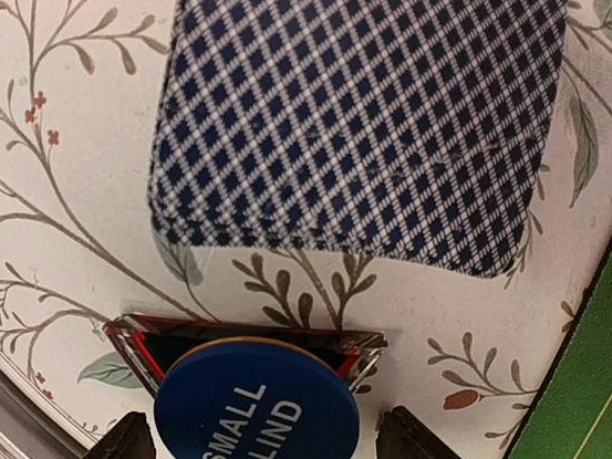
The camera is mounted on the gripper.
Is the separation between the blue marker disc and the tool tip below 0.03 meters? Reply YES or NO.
YES.
